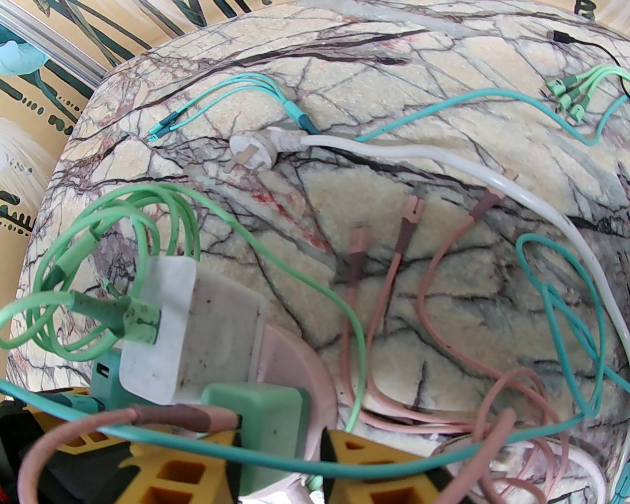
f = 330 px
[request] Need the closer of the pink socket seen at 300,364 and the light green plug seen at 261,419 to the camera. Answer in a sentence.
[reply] Between the pink socket seen at 300,364 and the light green plug seen at 261,419, the one more in the foreground is the light green plug.
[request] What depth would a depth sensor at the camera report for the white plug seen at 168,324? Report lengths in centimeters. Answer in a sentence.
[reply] From the lens, the white plug seen at 168,324 is about 10.8 centimeters away.
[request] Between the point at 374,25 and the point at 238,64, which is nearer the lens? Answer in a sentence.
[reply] Measured from the camera, the closer of the point at 238,64 and the point at 374,25 is the point at 374,25.
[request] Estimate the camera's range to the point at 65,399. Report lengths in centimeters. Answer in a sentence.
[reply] The point at 65,399 lies at roughly 11.8 centimeters from the camera.
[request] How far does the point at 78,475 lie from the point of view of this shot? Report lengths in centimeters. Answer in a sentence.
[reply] The point at 78,475 lies at roughly 7.4 centimeters from the camera.
